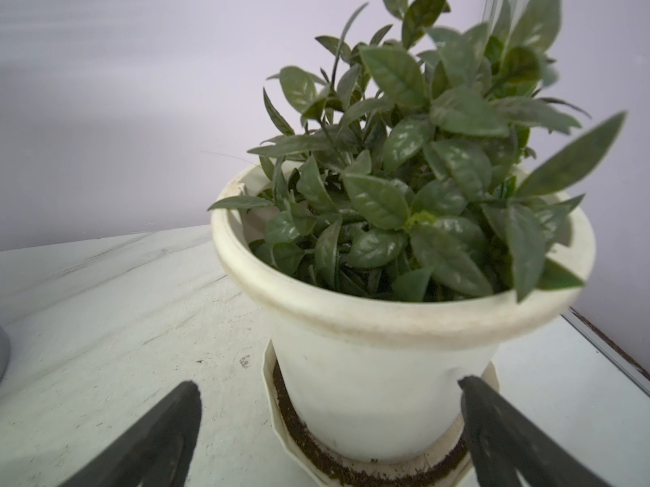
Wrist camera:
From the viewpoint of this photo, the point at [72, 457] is 18cm away.
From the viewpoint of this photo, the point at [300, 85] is 11cm away.
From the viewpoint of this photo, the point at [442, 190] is 9cm away.
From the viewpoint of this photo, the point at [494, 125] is 8cm away.
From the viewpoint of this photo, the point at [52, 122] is 33cm away.
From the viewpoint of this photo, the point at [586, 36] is 26cm away.
